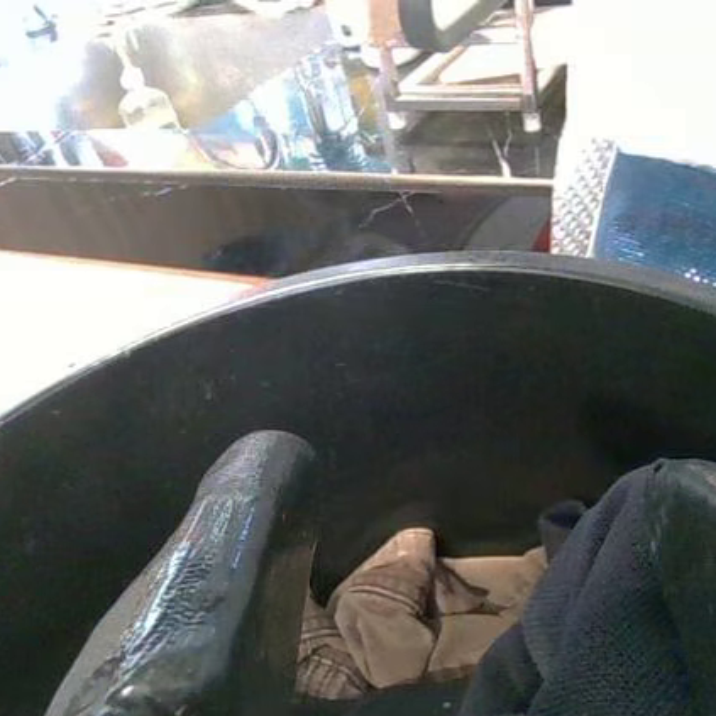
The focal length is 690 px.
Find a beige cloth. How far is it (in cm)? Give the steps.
Position in the image: (415, 616)
Edge pixels: (402, 530), (431, 677)
Span in the image = sqrt((431 - 402)^2 + (677 - 530)^2) = 150 px
Real span: about 6.3 cm
Depth = focal length * real span / span in the image = 690 * 6.3 / 150 = 29.0 cm
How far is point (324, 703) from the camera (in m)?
0.255
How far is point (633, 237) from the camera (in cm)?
32.0
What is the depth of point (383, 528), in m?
0.299
